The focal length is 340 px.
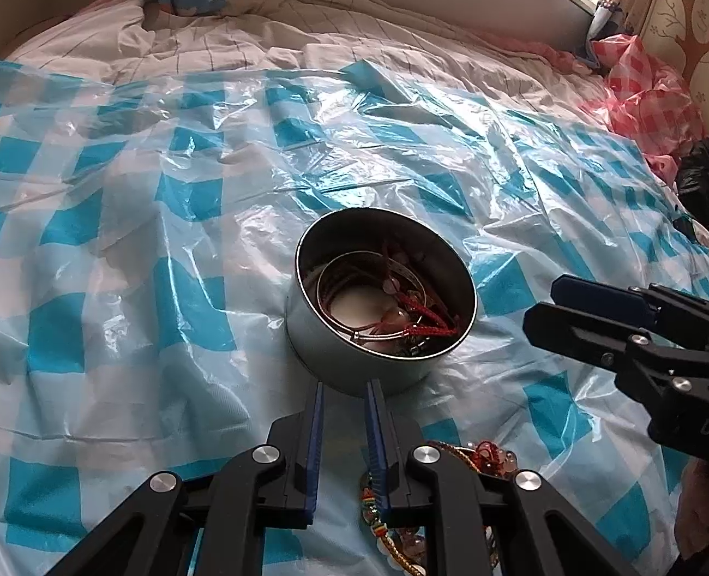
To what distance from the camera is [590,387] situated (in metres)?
0.209

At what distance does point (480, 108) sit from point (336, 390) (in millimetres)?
482

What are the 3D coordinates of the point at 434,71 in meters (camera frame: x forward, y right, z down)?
(0.543, 0.160, -0.421)

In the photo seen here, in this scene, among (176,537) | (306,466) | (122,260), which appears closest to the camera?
(176,537)

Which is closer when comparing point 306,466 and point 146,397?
point 306,466

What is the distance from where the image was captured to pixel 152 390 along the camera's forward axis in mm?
141

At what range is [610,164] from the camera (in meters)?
0.507

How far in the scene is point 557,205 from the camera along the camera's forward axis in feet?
1.059

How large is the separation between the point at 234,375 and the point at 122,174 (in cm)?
20.4

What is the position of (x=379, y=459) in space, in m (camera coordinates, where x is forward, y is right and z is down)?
(0.078, 0.007, 0.044)

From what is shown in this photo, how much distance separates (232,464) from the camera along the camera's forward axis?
0.231 ft

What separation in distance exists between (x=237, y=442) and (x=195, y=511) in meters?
0.071

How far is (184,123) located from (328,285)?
0.275 m

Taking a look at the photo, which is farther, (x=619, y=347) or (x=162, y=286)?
(x=162, y=286)

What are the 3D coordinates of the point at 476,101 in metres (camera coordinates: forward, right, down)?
(0.480, 0.208, -0.316)

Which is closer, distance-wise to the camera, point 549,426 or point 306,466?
point 306,466

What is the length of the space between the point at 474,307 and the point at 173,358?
153mm

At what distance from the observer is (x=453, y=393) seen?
18.4cm

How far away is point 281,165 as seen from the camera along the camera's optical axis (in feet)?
0.895

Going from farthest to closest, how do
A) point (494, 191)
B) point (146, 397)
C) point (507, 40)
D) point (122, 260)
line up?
point (507, 40), point (494, 191), point (122, 260), point (146, 397)

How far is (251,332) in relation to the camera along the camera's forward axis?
0.576 ft

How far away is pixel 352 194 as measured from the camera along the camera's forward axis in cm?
26.8

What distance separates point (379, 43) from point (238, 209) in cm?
59.5
